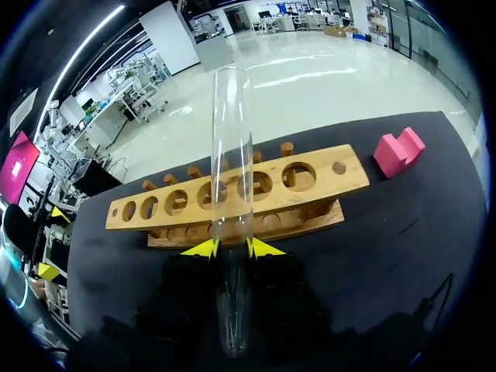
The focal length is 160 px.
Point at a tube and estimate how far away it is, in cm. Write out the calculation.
Position in the image: (231, 131)
Edge pixels: (212, 212), (252, 212)
Size in pixels = 252 - 212 = 40 px
Real size: about 2.3 cm
Depth = focal length * real size / size in pixels = 160 * 2.3 / 40 = 9.2 cm
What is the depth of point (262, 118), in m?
1.547
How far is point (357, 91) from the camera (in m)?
1.408
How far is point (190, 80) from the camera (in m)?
3.020
